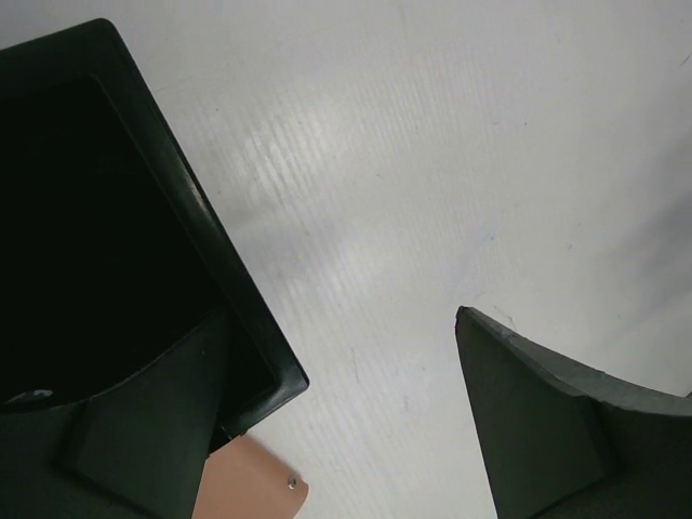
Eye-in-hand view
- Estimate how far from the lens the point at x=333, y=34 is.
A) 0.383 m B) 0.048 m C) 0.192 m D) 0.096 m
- C
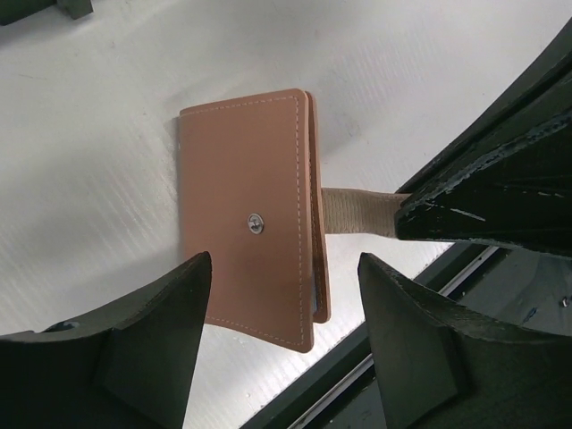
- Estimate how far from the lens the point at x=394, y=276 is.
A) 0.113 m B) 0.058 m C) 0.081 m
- A
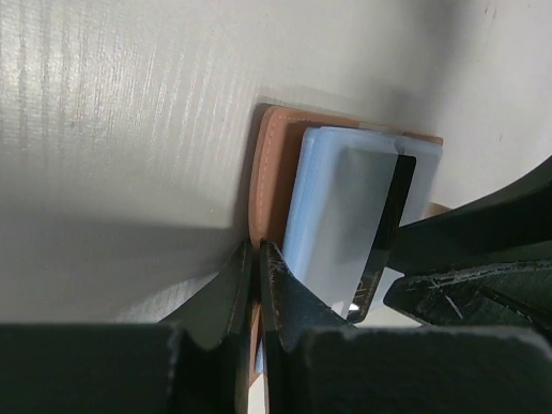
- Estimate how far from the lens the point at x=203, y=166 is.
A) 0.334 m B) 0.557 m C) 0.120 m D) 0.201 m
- C
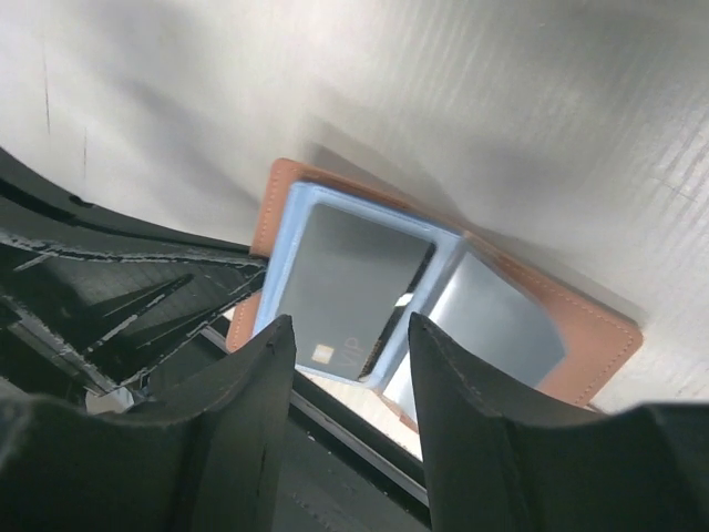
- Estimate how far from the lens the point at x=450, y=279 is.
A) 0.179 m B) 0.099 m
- A
